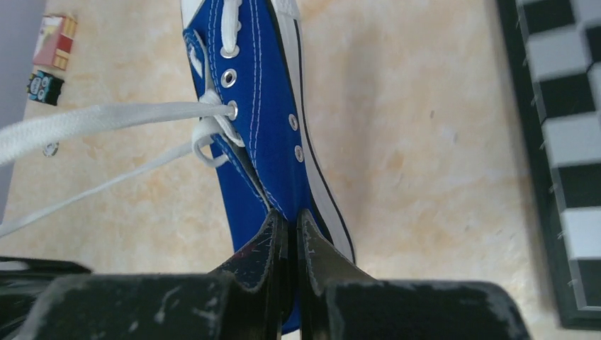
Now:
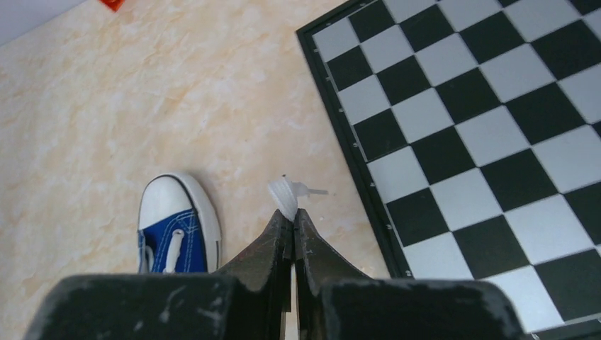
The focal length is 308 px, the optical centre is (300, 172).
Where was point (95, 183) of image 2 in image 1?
hidden
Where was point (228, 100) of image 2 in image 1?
[378, 22]
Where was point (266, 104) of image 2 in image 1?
[423, 34]
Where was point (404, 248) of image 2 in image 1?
[566, 209]
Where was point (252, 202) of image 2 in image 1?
[391, 134]
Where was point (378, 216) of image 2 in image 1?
[543, 174]
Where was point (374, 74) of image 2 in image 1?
[580, 23]
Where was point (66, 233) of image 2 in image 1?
[177, 125]
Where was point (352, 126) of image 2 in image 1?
[535, 78]
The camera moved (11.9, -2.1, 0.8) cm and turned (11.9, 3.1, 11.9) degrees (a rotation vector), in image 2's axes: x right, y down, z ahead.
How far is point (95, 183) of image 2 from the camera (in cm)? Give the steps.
Match in image 1: hidden, so can't triangulate
Estimated depth ≈ 40.3 cm
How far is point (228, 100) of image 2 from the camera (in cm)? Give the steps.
Match in image 1: (378, 22)
Lens distortion: small
With the camera's turn undone = (378, 22) rotated by (-11.9, -3.1, -11.9) degrees = (332, 86)
Parallax in x = 332 - 228 = 104 px
Pixels from centre = 332 - 300 = 32 px
Depth = (focal length · move right - pixels from centre · move ahead) / parallax = (308 · 11.9 - 32 · 0.8) / 104 = (3665.2 - 25.6) / 104 = 3639.6 / 104 = 35.0 cm
